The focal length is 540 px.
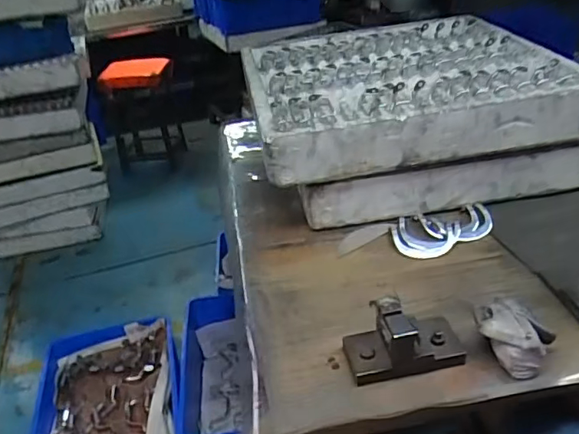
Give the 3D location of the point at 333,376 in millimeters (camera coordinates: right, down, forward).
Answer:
(52, 188, 628)

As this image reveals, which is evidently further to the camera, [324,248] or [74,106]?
[74,106]

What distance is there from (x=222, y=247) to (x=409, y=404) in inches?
51.19

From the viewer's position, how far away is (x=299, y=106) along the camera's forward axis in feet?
3.088

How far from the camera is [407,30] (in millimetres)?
1275

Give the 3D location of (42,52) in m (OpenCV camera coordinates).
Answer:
(-1.147, -0.765, 2.510)

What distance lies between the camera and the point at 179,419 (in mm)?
1424

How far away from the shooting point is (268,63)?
1.244 meters

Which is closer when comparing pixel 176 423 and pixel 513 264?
pixel 513 264

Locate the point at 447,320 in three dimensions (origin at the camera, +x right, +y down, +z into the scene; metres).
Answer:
(0.201, 0.132, 0.676)

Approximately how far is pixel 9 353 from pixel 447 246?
5.578 feet

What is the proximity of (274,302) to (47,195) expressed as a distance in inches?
73.45

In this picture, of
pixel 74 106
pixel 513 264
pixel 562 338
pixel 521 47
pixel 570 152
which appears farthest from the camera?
pixel 74 106

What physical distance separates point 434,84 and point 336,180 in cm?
28.2

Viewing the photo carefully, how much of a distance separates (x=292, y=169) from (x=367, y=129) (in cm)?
12.6

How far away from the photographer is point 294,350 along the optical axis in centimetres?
67.2

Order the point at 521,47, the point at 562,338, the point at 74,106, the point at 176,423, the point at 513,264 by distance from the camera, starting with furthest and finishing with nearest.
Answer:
the point at 74,106
the point at 176,423
the point at 521,47
the point at 513,264
the point at 562,338

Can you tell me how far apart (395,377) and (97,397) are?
108.6cm

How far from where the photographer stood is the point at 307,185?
2.759ft

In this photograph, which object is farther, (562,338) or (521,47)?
(521,47)

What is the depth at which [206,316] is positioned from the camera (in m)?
1.714

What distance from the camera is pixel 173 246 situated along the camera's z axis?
243.2 cm

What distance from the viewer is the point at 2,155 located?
84.30 inches
